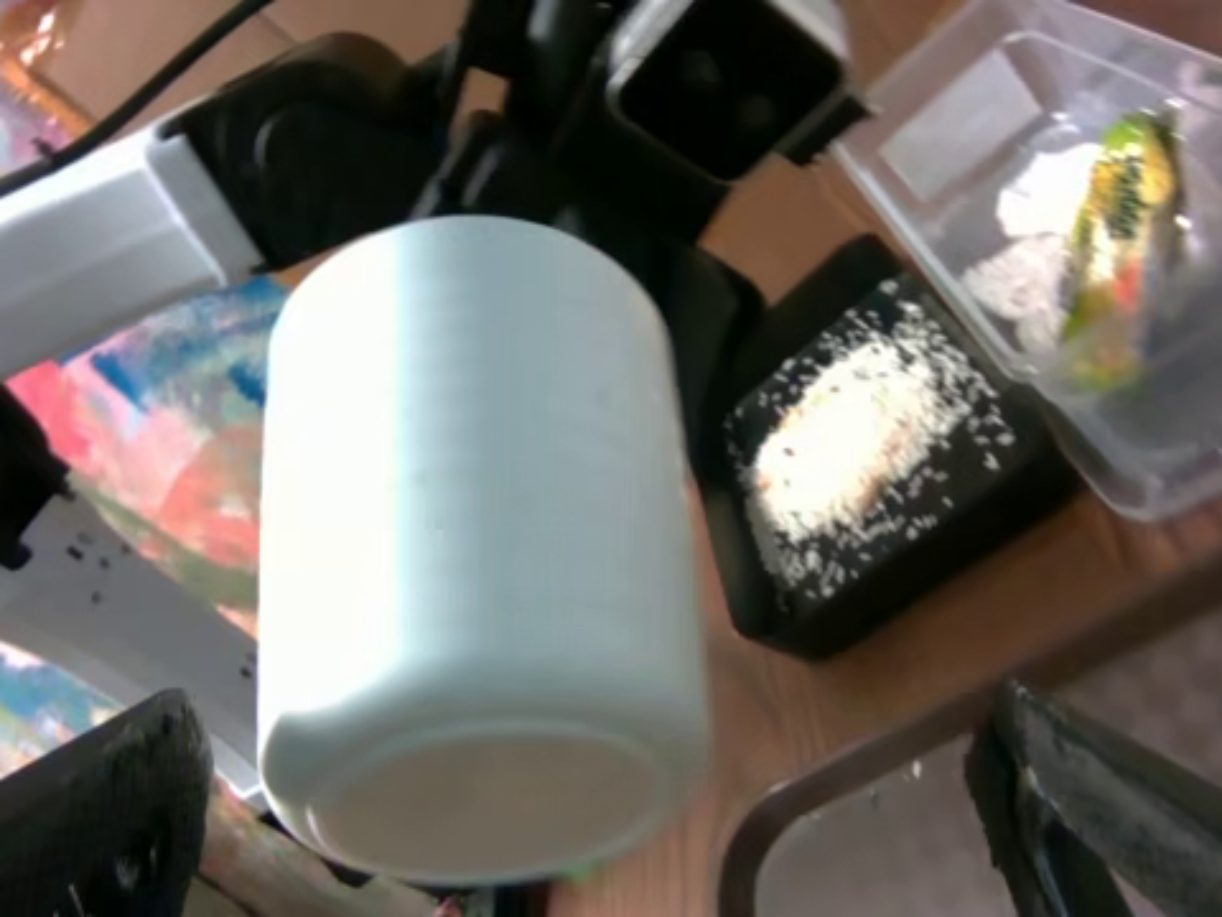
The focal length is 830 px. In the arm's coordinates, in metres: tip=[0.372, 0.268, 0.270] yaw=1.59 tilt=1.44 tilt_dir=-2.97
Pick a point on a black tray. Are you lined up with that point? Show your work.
Black tray: pixel (996, 480)
Where the gripper would land if lowered straight down: (576, 757)
Gap right in the picture ≈ 0.021 m
Gap up in the picture ≈ 0.245 m
Picture right, in the arm's axes = (cos(yaw), sin(yaw)) = (cos(1.59), sin(1.59)) = (-0.019, 1.000)
Picture up, in the arm's axes = (-sin(yaw), cos(yaw)) = (-1.000, -0.019)
Move = gap right * picture right + gap up * picture up = 0.021 * (-0.019, 1.000) + 0.245 * (-1.000, -0.019) = (-0.245, 0.016) m
New position = tip + move = (0.372, 0.268) + (-0.245, 0.016) = (0.127, 0.284) m
Distance to move = sqrt((-0.245)^2 + 0.016^2) = 0.246 m
Lined up (within 0.02 m)? 0.246 >= 0.02, so no
